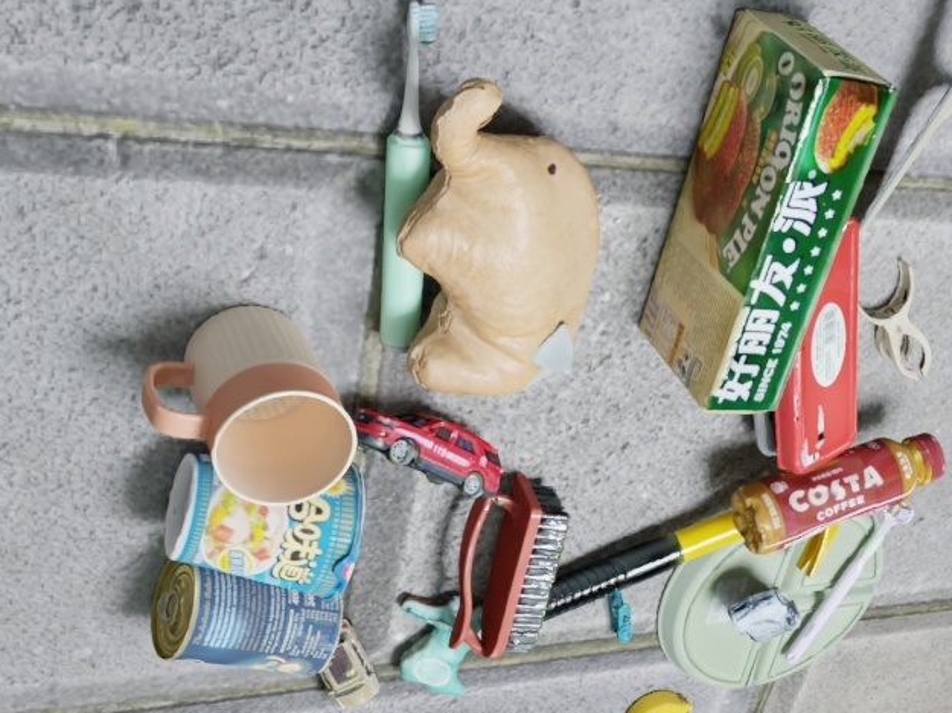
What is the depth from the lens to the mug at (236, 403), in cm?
84.9
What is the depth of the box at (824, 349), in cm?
105.6
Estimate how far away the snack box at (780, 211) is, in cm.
92.9
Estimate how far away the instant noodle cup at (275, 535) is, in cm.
92.4
